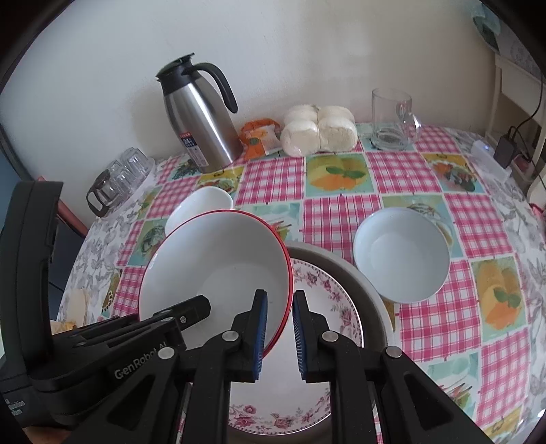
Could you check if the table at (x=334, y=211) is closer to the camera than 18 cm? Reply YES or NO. NO
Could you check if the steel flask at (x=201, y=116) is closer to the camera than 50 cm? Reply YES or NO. YES
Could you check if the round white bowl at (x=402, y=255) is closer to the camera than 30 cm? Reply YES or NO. YES
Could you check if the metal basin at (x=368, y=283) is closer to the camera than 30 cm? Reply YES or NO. YES
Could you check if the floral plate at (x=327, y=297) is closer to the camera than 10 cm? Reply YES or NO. NO
